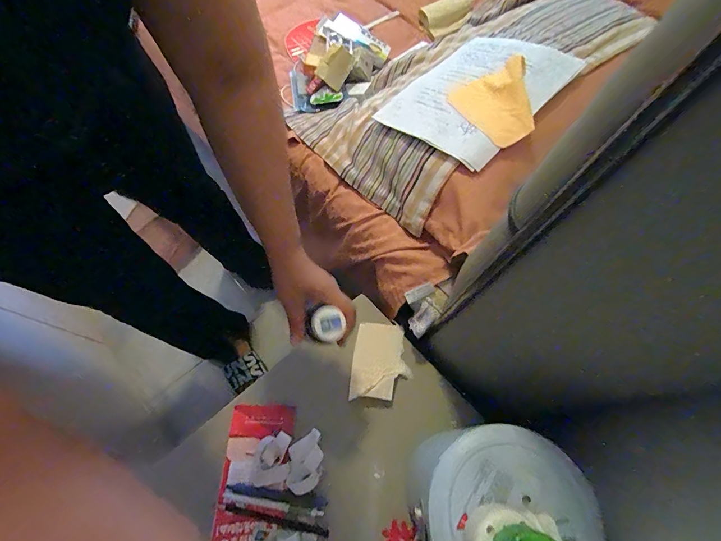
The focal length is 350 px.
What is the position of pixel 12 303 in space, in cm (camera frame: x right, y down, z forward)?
(-70.8, 6.8, 71.1)

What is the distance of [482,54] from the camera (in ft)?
2.020

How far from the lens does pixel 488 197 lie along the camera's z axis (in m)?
0.492

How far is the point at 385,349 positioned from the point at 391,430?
12.0 cm

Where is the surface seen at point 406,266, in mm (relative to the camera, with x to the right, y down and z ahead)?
(74, -6, 558)

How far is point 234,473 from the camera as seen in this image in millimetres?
491

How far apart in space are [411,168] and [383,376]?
32.9 cm

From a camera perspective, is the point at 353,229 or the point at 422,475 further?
the point at 353,229

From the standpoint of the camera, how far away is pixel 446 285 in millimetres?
528

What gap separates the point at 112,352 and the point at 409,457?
91.4 cm

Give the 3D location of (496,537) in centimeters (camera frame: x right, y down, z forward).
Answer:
(10.3, 20.2, 26.4)

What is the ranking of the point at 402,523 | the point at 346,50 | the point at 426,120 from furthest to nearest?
the point at 346,50 > the point at 426,120 > the point at 402,523

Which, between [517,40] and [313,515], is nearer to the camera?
[313,515]

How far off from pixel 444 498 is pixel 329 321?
0.679 feet

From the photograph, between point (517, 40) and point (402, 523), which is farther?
point (517, 40)

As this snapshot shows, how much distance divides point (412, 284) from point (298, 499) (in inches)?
13.43

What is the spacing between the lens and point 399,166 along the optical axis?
56.1 cm

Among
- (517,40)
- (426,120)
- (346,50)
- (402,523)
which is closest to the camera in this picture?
(402,523)

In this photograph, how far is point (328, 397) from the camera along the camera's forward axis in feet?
1.765

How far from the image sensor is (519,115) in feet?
1.701

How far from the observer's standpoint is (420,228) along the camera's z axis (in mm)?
553

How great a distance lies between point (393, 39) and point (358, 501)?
1.064 m

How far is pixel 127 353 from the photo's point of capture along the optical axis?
1014 mm
